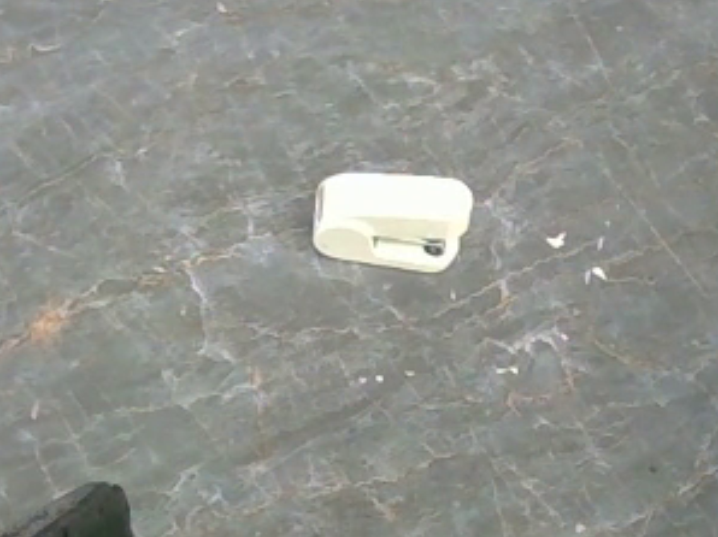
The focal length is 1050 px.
Before I do anything, I need to know how wide the stapler is. (in meters) A rough figure will do. Just the number.
0.04
What's the span of the stapler along its longest direction? (in meters) A rough figure will do. Just the number.
0.07
What distance is the stapler from the camera at? (in meters) A rough figure will do. Just the number.
0.44
